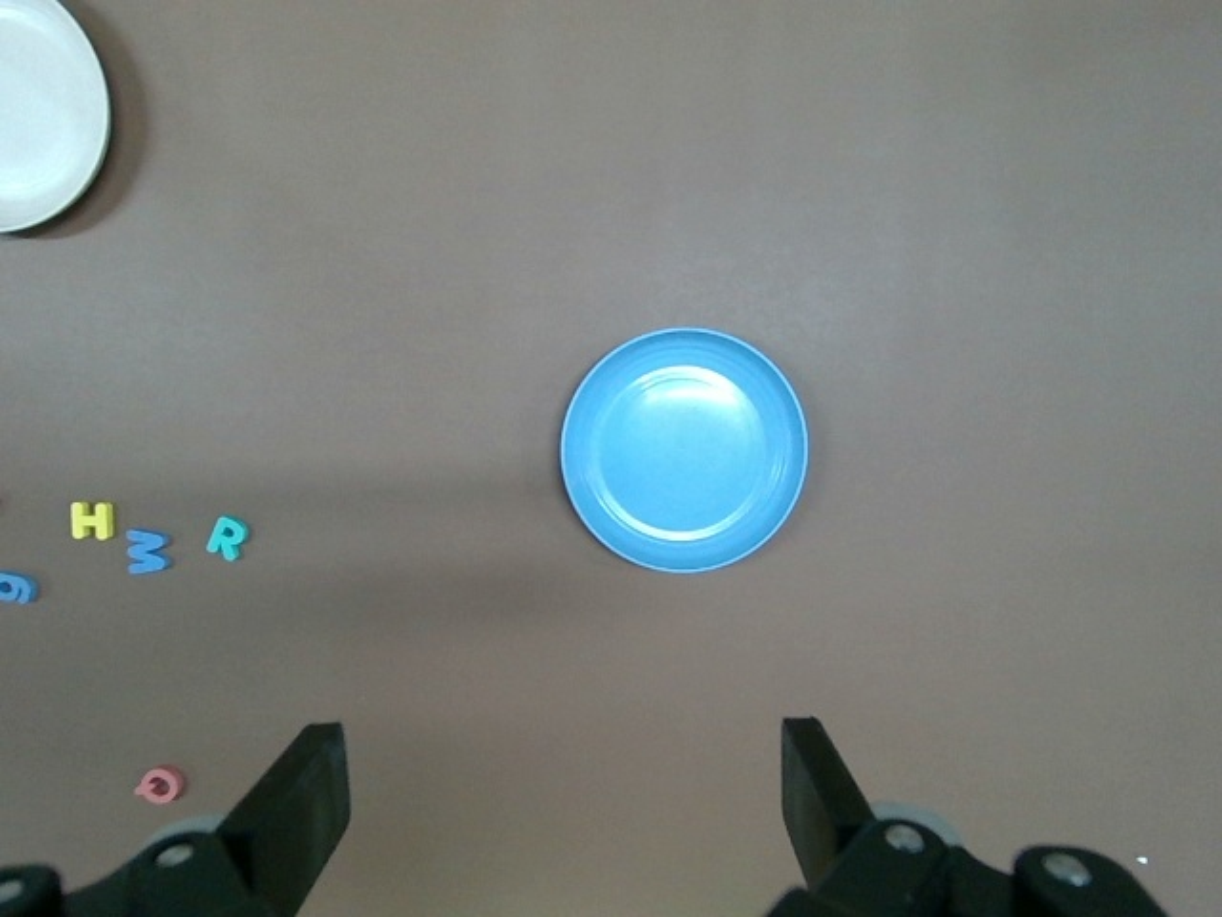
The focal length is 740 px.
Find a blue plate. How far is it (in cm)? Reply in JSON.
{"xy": [684, 425], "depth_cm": 61.1}
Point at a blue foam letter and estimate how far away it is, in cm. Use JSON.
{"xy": [146, 543], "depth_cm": 62.8}
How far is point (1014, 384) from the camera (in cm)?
60.8
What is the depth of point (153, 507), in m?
0.627
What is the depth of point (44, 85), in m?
0.585
